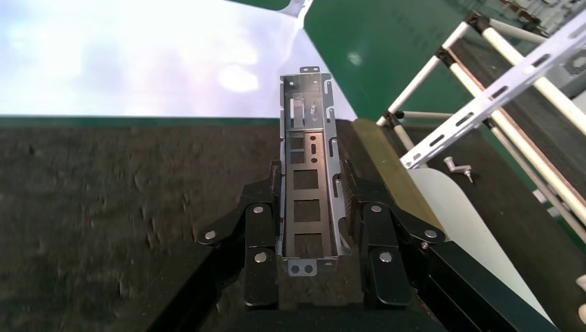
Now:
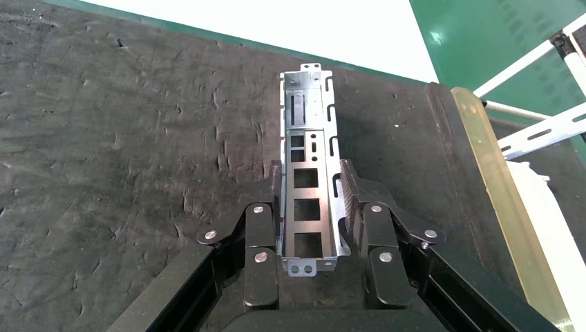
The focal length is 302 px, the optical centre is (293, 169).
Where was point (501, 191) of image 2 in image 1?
[410, 200]
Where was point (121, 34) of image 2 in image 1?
[32, 142]
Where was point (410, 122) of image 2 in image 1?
hidden
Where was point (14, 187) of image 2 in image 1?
out of view
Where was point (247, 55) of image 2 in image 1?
[162, 134]
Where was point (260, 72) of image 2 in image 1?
[177, 146]
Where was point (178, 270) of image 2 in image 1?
on the gripper
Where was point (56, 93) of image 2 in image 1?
out of view
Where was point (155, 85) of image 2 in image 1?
[75, 182]
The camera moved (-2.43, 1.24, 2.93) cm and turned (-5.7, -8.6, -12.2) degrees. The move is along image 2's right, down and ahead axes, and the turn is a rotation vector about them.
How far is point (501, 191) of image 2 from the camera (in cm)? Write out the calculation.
Match in image 1: (410, 200)
Lens distortion: small
Corrected for the turn = (410, 200) rotated by (5.7, 8.6, 12.2) degrees = (457, 202)
Parallax in x = 457 - 501 = -44 px
Pixels from centre = 457 - 293 = 164 px
Depth = (focal length · move right - pixels from centre · move ahead) / parallax = (302 · (-2.43) - 164 · 2.93) / (-44) = (-733.86 - 480.52) / (-44) = -1214.38 / (-44) = 27.6 cm
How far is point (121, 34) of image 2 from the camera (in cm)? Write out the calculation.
Match in image 1: (32, 142)
Lens distortion: small
Corrected for the turn = (32, 142) rotated by (5.7, 8.6, 12.2) degrees = (111, 70)
Parallax in y = 70 - 34 = 36 px
Pixels from centre = 70 - 169 = -99 px
Depth = (focal length · move down - pixels from centre · move ahead) / parallax = (302 · 1.24 - (-99) · 2.93) / 36 = (374.48 - (-290.07)) / 36 = 664.55 / 36 = 18.5 cm
